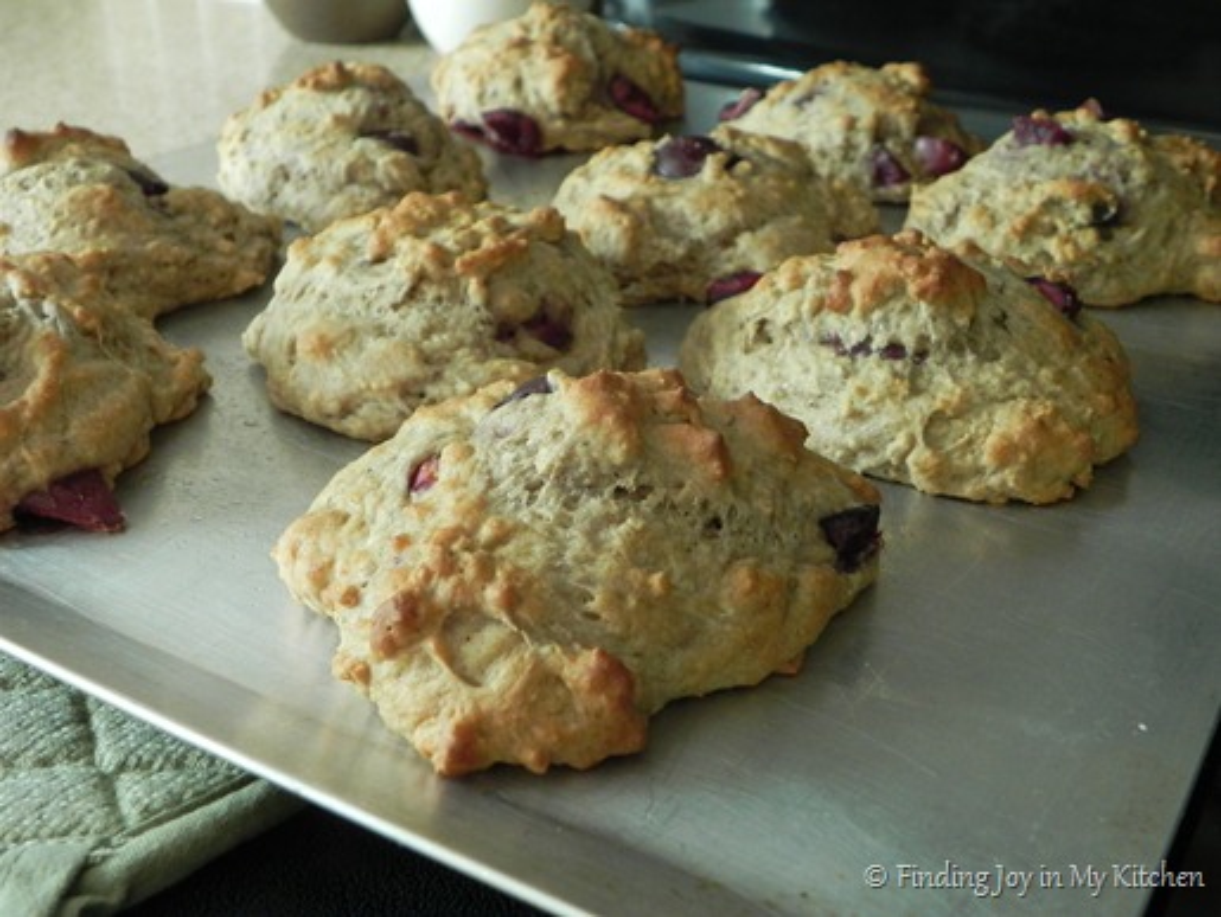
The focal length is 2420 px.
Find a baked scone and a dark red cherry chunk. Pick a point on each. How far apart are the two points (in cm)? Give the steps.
Baked scone: at (577, 565), depth ~ 35.7 cm
Dark red cherry chunk: at (77, 503), depth ~ 39.9 cm
Gap across the image ~ 8.4 cm
Depth gap = 39.9 - 35.7 = 4.2 cm
Total distance = sqrt(gap across the image**2 + depth gap**2) = sqrt(8.4**2 + 4.2**2) = 9.4 cm
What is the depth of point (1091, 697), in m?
0.362
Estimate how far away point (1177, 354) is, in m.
0.460
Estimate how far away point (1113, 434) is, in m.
0.417
